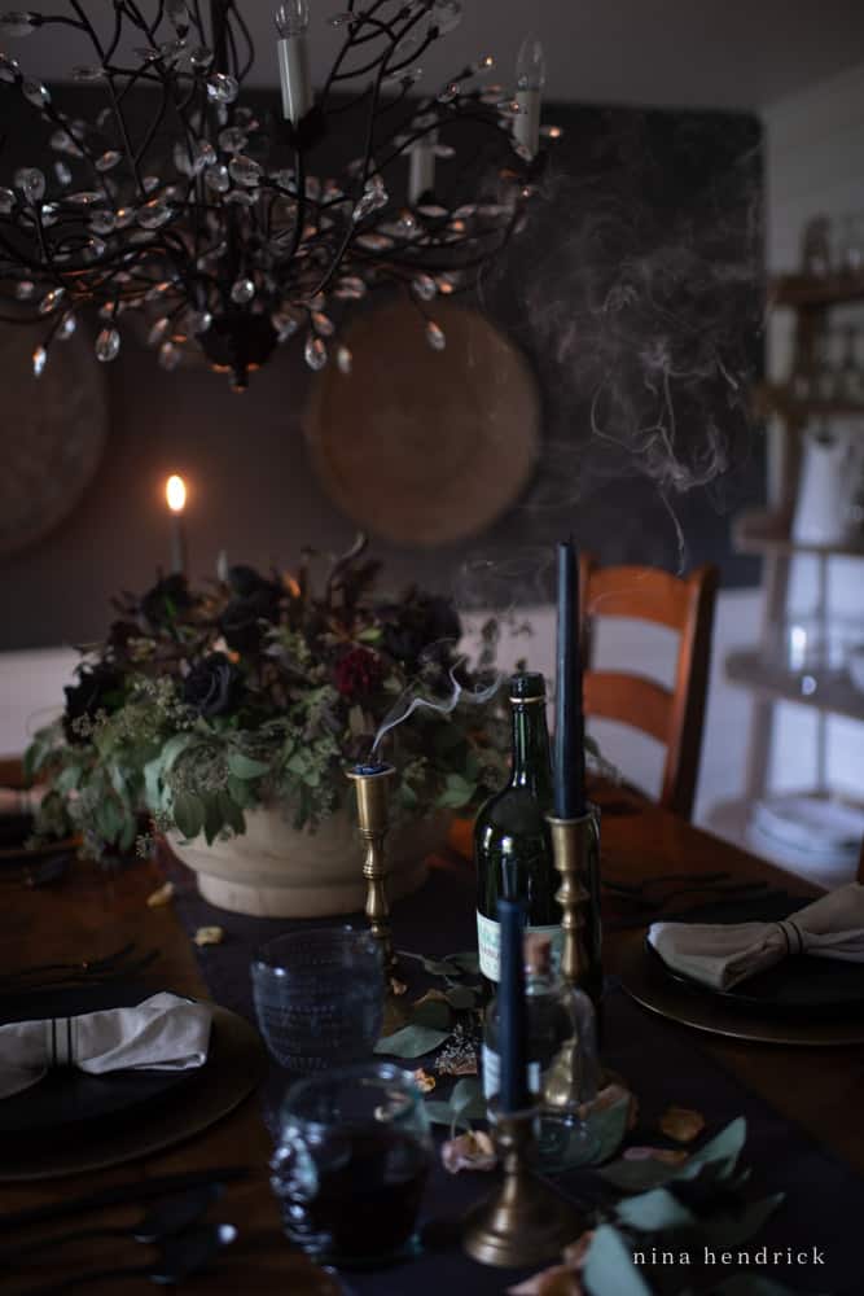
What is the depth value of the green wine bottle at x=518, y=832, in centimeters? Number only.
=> 163.3
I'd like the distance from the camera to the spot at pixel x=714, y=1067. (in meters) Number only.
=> 1.620
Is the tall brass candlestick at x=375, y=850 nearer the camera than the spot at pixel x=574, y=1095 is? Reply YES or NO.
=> NO.
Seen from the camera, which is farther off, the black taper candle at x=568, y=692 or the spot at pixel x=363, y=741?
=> spot at pixel x=363, y=741
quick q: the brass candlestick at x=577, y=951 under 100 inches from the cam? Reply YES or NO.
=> YES.
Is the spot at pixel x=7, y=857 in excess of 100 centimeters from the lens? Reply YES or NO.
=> YES.
